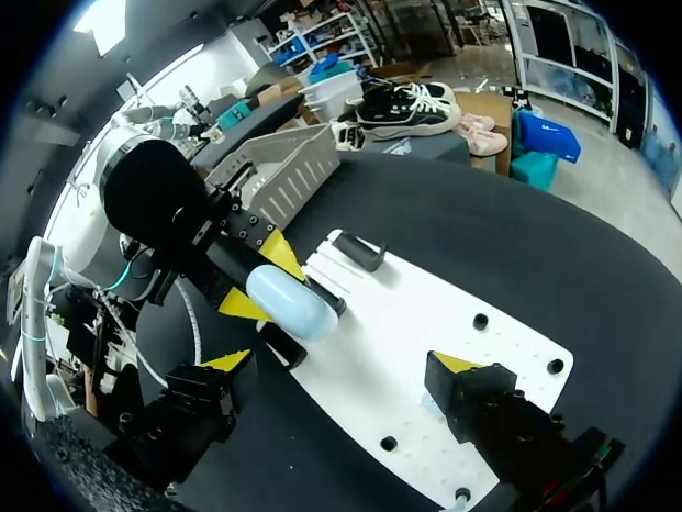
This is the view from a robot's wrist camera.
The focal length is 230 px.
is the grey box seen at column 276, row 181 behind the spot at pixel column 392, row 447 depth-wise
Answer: yes
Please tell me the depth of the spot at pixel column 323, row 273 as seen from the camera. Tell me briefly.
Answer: Somewhere near 261 mm.
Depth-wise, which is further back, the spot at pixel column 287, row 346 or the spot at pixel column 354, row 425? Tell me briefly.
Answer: Farther: the spot at pixel column 287, row 346
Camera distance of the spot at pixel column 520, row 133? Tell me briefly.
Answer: 762 mm or so.
